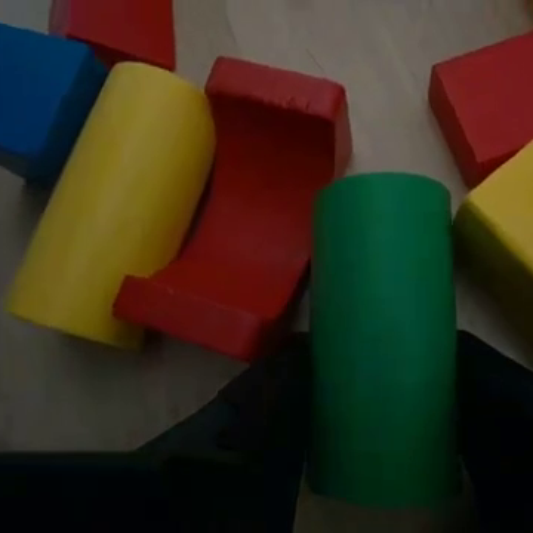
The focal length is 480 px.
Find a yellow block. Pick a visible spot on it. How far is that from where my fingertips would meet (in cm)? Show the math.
Where the fingertips would meet: pixel (382, 354), depth ≈ 11.0 cm
Yellow block: pixel (125, 197), depth ≈ 9.1 cm
Ahead = object depth - fingertip depth = 9.1 - 11.0 = -1.9 cm
Right of the fingertips ≈ -5.1 cm
Down from the fingertips ≈ -3.3 cm
Distance = √(ahead² + right² + down²) = √((-1.9)² + (-5.1)² + (-3.3)²) = 6.4 cm
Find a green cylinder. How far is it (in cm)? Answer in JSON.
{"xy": [382, 458], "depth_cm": 7.9}
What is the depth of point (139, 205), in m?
0.092
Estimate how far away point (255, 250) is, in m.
0.105
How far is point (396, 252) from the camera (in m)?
0.085
